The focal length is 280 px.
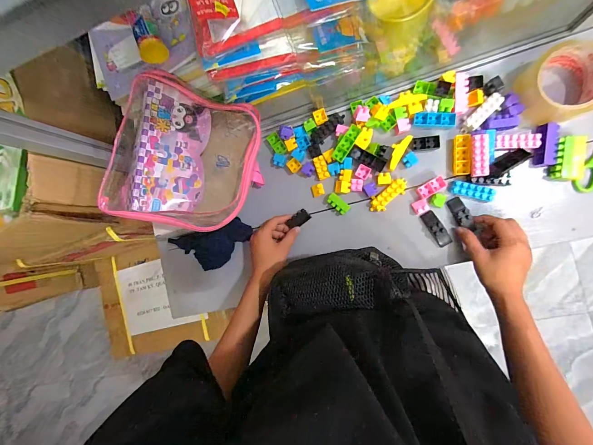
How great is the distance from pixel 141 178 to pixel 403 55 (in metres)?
0.443

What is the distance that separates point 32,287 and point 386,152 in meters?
1.131

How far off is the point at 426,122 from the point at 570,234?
1.058 meters

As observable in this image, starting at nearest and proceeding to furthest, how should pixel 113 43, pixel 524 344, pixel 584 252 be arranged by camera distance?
pixel 524 344 < pixel 113 43 < pixel 584 252

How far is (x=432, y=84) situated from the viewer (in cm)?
44.1

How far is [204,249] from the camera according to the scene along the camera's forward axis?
535 mm

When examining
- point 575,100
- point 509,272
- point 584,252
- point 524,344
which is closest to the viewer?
point 524,344

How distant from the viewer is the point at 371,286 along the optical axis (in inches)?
12.50

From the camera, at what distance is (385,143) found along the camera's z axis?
0.462 m

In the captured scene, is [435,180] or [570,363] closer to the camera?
[435,180]

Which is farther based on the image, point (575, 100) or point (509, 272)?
point (575, 100)

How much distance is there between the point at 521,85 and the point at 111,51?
0.653 meters

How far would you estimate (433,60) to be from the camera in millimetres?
443

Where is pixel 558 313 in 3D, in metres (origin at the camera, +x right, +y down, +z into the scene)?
(1.043, 0.361, 1.117)

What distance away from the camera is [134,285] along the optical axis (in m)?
0.908

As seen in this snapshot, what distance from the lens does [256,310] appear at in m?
0.410

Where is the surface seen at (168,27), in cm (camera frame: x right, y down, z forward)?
(-20.7, -31.5, 45.4)

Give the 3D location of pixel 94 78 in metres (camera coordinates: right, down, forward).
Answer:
(-0.356, -0.253, 0.493)

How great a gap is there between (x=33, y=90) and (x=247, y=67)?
0.305 metres

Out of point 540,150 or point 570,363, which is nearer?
point 540,150

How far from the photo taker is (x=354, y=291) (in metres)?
0.326

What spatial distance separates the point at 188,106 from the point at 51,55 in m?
0.210

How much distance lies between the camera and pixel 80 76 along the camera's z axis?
0.475 meters
